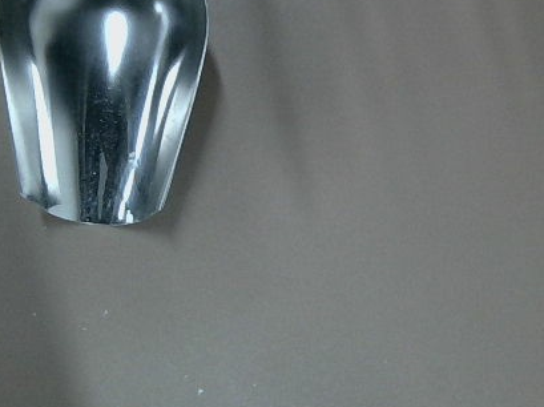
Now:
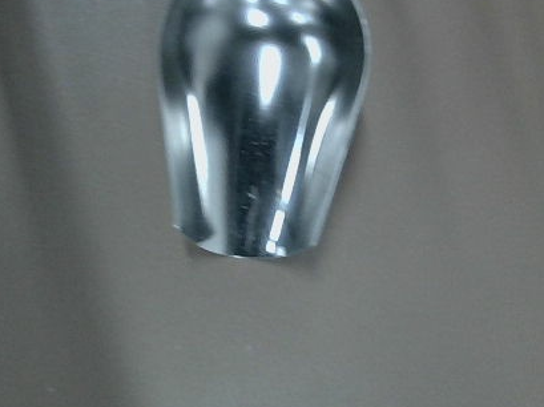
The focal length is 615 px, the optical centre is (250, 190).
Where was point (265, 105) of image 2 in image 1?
[113, 71]
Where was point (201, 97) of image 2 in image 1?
[45, 63]
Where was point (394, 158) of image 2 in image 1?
[251, 127]
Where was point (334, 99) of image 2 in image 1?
[179, 65]
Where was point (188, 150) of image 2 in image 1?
[32, 117]
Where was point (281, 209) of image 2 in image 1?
[132, 174]
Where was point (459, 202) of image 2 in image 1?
[315, 170]
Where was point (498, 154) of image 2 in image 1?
[352, 124]
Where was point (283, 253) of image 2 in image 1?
[133, 219]
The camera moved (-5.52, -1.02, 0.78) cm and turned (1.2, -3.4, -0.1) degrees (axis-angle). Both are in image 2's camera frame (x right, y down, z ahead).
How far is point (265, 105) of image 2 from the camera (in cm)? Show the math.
In image 1: (113, 71)
Lens distortion: small
With the camera's turn undone = (113, 71) rotated by (-1.2, 3.4, 0.1) degrees = (151, 85)
Disparity in x = 151 − 265 = -114 px
Pixels from centre = 151 − 250 = -99 px
Depth = (focal length × move right − pixels from centre × move ahead) ÷ disparity = (615 × (-5.52) − (-99) × 0.78) ÷ (-114) = (-3394.8 − (-77.22)) ÷ (-114) = -3317.58 ÷ (-114) = 29.1 cm
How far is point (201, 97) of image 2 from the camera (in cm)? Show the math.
In image 1: (45, 63)
Lens distortion: small
With the camera's turn undone = (45, 63) rotated by (-1.2, 3.4, 0.1) degrees = (86, 78)
Disparity in x = 86 − 201 = -115 px
Pixels from centre = 86 − 250 = -164 px
Depth = (focal length × move right − pixels from centre × move ahead) ÷ disparity = (615 × (-5.52) − (-164) × 0.78) ÷ (-115) = (-3394.8 − (-127.92)) ÷ (-115) = -3266.88 ÷ (-115) = 28.4 cm
